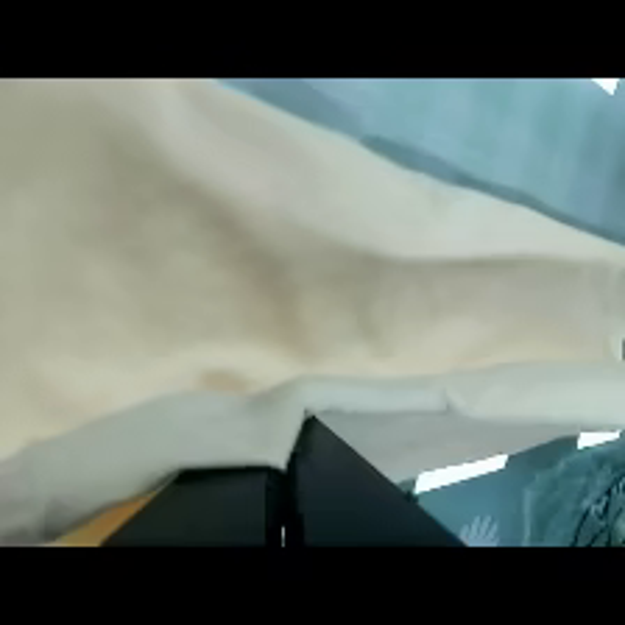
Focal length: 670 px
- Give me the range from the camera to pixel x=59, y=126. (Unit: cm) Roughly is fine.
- 21 cm
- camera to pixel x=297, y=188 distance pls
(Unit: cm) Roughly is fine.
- 28 cm
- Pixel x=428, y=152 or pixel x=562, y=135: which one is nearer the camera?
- Pixel x=428, y=152
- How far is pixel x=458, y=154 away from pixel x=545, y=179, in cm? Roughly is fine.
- 11 cm
